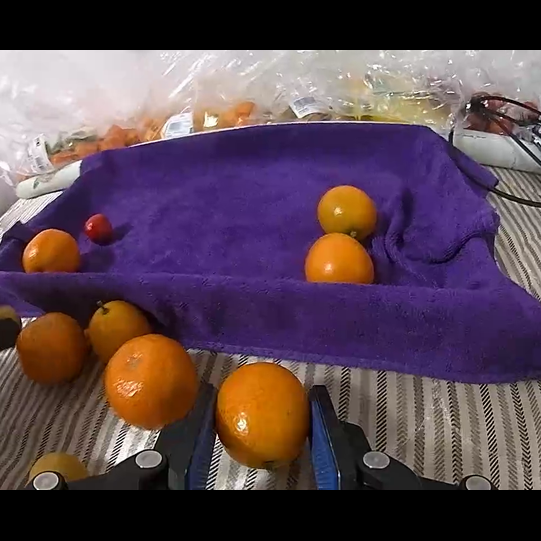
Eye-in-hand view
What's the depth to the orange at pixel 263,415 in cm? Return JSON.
{"value_cm": 9.4}
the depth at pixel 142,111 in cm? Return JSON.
{"value_cm": 42.4}
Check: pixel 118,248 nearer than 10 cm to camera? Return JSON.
{"value": false}
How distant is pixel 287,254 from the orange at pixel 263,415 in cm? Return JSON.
{"value_cm": 11.9}
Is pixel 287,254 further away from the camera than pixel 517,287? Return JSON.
{"value": true}
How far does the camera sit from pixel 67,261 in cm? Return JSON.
{"value_cm": 20.8}
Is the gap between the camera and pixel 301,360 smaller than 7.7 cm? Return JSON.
{"value": false}
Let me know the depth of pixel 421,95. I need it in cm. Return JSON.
{"value_cm": 26.2}
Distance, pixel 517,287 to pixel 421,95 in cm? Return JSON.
{"value_cm": 21.2}
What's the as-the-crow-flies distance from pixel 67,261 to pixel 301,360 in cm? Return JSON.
{"value_cm": 17.1}
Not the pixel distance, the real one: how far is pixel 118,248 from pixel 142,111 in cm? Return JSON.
{"value_cm": 28.2}
